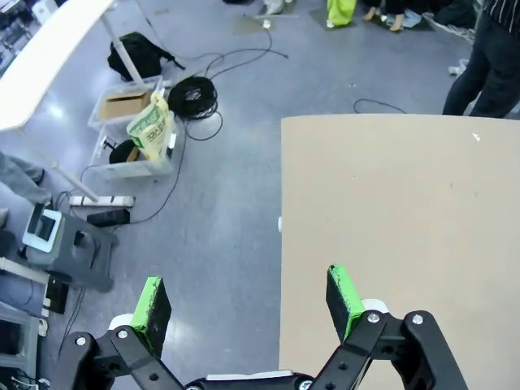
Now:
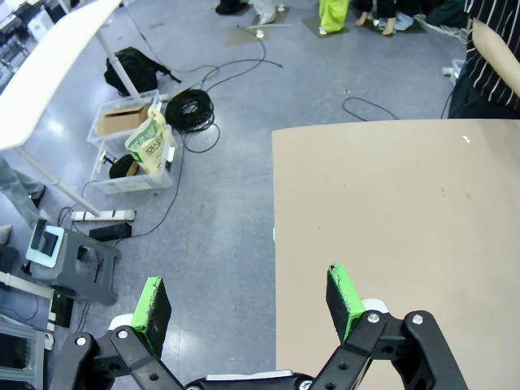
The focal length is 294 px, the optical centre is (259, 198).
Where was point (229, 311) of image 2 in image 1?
[226, 302]
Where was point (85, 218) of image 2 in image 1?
[83, 203]
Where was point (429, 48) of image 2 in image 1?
[436, 46]
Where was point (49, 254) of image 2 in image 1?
[46, 239]
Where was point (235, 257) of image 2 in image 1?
[234, 247]
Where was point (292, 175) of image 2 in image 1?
[301, 165]
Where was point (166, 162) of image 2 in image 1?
[168, 149]
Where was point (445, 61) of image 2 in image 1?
[452, 60]
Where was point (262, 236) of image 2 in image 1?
[262, 227]
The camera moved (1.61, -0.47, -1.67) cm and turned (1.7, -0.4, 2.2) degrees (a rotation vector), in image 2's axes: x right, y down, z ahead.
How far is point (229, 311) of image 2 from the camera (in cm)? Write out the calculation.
Match in image 1: (226, 302)
Lens distortion: too large to triangulate
Estimated depth ≈ 132.6 cm
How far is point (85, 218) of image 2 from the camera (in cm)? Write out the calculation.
Match in image 1: (83, 203)
Lens distortion: too large to triangulate
Estimated depth ≈ 180.9 cm
